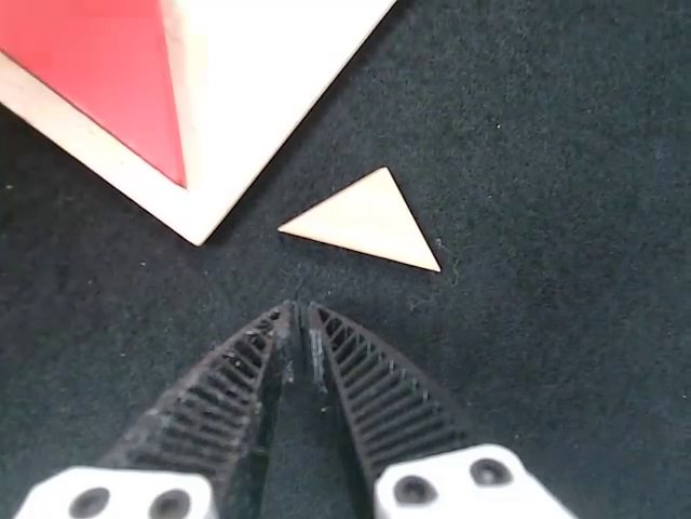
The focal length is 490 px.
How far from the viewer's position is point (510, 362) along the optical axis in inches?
6.44

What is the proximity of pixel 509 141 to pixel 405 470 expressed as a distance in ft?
0.372

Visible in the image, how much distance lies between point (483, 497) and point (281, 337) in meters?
0.059

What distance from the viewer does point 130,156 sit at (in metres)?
0.130

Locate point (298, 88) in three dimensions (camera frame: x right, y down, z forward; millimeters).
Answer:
(-11, -46, 137)

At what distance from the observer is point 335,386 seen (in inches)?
4.04

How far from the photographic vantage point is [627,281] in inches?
6.72

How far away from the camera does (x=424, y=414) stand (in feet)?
0.302

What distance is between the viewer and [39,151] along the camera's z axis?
129mm

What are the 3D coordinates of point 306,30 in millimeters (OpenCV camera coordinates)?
(-9, -61, 137)

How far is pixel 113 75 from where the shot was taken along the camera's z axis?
12.8 cm

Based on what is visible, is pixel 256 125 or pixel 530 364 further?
pixel 530 364

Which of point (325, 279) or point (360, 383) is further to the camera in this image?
point (325, 279)

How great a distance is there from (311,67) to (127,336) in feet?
0.297

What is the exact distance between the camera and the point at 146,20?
128 millimetres

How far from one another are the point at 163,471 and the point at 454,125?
0.121 metres

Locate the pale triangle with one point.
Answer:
(367,222)

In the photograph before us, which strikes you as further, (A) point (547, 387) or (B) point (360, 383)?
(A) point (547, 387)
